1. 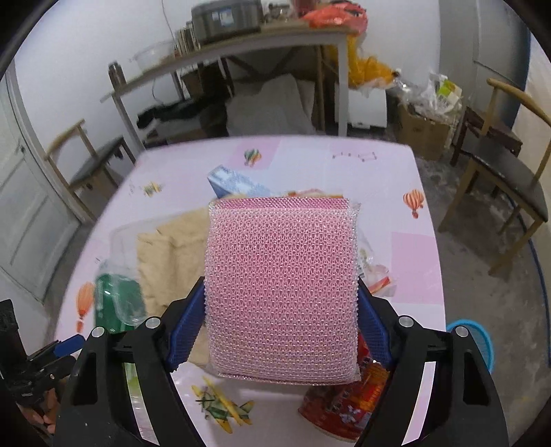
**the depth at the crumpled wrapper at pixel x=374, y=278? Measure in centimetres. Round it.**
~18 cm.

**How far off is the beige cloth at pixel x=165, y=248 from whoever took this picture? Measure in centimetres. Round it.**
~14 cm.

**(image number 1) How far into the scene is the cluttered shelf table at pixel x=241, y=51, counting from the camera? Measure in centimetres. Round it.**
~50 cm.

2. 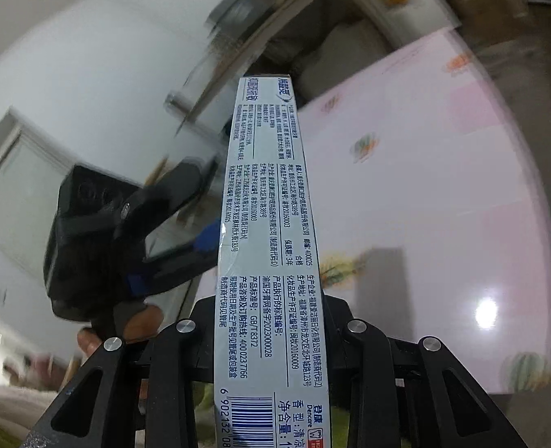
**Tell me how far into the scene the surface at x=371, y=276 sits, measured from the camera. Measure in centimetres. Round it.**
~23 cm.

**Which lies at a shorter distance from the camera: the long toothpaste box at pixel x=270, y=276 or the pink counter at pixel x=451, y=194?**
The long toothpaste box.

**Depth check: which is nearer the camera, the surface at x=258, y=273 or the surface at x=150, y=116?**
The surface at x=258, y=273.

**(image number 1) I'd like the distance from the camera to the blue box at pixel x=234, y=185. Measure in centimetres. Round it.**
~28 cm.

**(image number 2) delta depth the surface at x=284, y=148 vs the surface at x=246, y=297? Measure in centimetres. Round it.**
~3 cm.

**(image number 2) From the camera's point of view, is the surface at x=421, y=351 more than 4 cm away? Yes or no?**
Yes.

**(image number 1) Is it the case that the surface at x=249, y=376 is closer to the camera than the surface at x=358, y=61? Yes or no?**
Yes.

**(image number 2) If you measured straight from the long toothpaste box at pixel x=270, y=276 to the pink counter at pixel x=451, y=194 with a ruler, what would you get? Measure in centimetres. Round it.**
~21 cm.

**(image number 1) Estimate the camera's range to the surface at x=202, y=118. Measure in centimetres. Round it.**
~92 cm.

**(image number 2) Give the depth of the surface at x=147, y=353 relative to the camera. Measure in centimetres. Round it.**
~7 cm.

